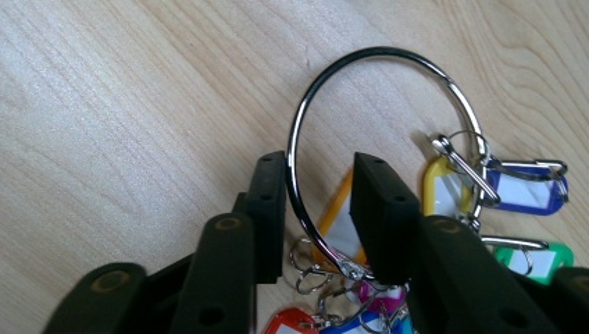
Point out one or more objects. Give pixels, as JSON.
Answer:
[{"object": "large key ring", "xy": [374, 53]}]

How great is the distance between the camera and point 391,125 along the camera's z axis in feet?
0.399

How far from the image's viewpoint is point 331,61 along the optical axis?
0.112 meters

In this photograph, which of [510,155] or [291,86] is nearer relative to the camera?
[291,86]

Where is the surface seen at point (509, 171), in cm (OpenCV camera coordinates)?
(9.5, 0.2, 13.2)

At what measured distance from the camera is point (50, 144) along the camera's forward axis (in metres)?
0.098

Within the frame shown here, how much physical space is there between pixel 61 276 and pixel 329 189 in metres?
0.102

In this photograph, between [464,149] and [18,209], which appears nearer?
[18,209]

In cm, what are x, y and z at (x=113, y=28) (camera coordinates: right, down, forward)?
(-5.8, -4.4, 9.6)

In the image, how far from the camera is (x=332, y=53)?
0.112 metres

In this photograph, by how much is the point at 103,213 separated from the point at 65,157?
0.022m

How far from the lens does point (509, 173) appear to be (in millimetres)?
132

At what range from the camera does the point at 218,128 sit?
10.8cm

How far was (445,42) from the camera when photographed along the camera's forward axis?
0.393 ft

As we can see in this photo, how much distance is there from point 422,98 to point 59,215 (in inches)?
5.57

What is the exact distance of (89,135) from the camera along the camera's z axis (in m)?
0.100

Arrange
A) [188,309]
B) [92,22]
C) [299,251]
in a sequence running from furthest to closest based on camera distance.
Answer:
[299,251] > [92,22] > [188,309]

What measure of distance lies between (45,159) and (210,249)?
0.078 meters
